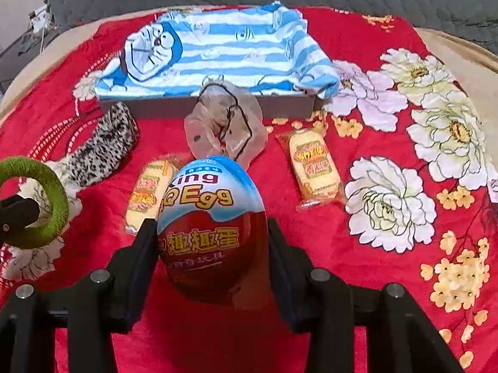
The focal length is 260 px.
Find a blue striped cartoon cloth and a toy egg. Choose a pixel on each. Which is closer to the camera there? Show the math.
Blue striped cartoon cloth: pixel (262, 50), depth ≈ 42.5 cm
Toy egg: pixel (212, 231), depth ≈ 9.4 cm
Compare the depths: 9.4 < 42.5
Answer: toy egg
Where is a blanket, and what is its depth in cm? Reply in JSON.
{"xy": [426, 220], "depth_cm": 19.0}
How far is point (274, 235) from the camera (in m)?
0.10
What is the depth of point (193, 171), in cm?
11.5
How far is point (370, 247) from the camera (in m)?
0.20
